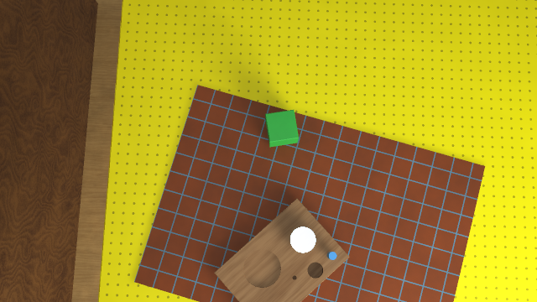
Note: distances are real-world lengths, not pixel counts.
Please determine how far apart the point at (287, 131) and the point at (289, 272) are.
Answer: 18.6 cm
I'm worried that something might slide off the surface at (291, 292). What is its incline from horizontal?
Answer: 0°
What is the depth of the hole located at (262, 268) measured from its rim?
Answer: 0.4 cm
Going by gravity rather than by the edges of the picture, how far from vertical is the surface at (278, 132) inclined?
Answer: 90°
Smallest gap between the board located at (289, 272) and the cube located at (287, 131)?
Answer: 7.7 cm
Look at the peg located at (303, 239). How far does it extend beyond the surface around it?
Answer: 1.7 cm
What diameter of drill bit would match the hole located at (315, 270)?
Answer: 2.1 cm
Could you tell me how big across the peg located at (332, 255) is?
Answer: 1.0 cm
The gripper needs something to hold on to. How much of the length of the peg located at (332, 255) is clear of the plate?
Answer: 2.4 cm
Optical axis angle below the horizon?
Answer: 81°
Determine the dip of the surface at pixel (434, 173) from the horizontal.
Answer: 0°
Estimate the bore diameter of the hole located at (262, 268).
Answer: 5.0 cm
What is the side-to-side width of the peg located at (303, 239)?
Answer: 3.3 cm
